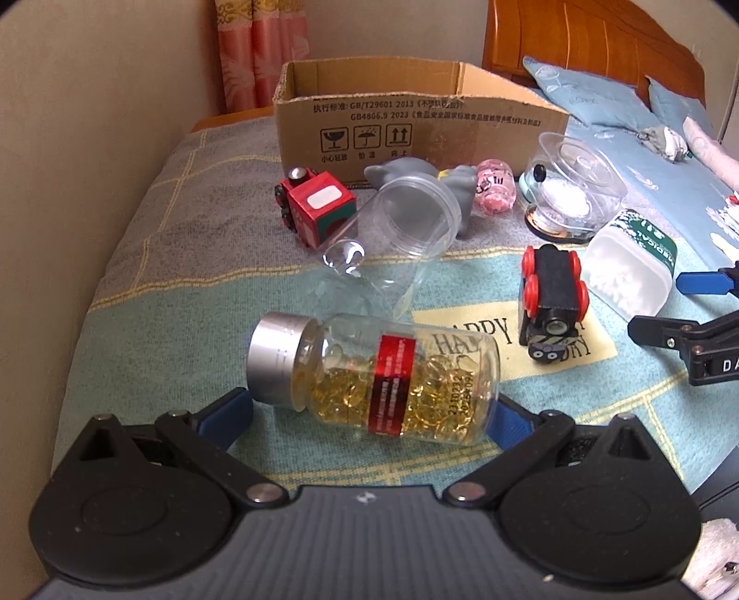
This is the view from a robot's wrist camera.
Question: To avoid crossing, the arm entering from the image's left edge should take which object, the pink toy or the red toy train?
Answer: the red toy train

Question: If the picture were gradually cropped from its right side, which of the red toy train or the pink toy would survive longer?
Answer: the red toy train

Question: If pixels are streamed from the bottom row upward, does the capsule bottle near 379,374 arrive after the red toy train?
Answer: no

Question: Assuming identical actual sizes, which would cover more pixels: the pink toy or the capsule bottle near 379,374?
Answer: the capsule bottle

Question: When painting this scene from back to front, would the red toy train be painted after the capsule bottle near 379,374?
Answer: no

